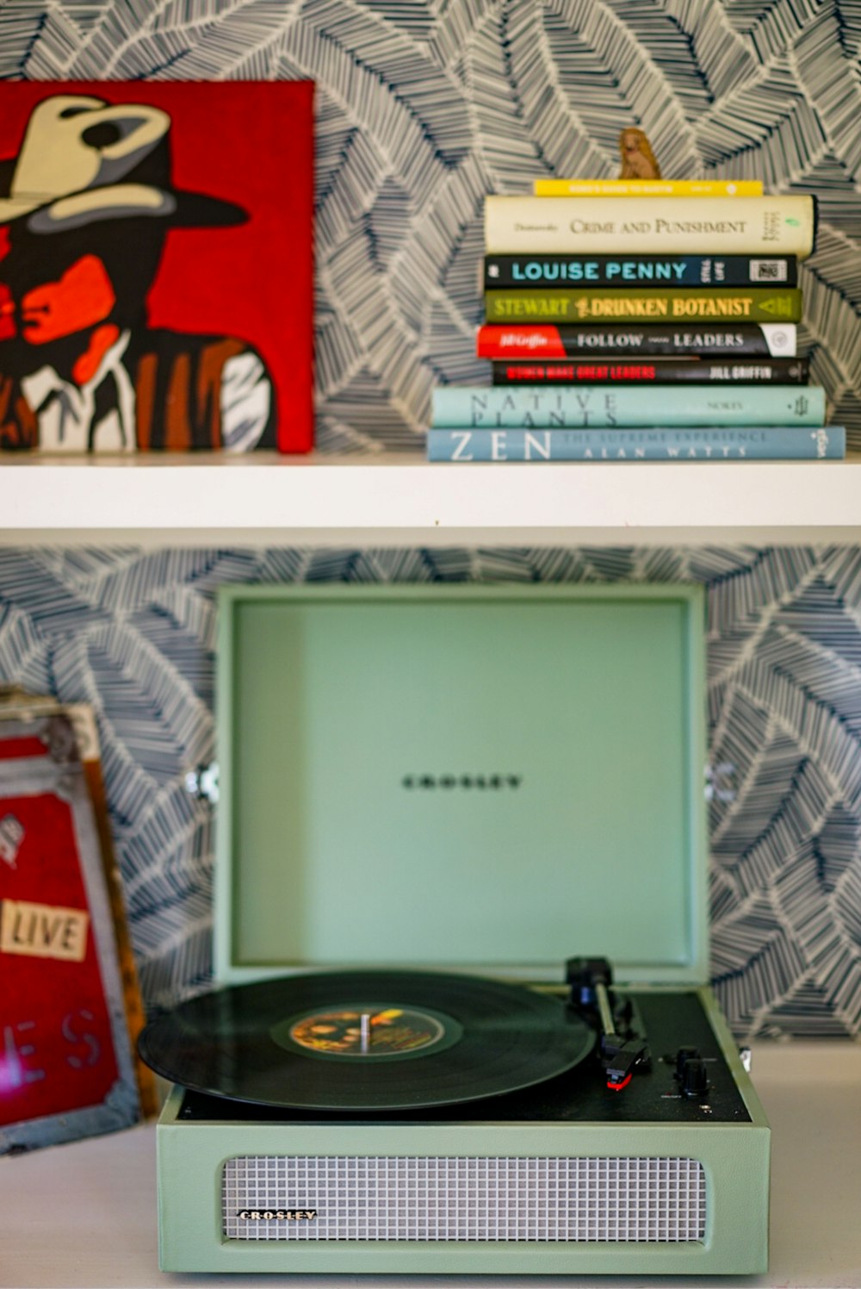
The maximum extent of the speaker grille located at x=466, y=1198 is roughly 0.29 metres.
Lengthwise, the vinyl record comes in at around 0.29 metres.
In the real world, the longest dimension of the yellow book is about 0.15 metres.
Looking through the camera, the yellow book is about 1.28 metres away.
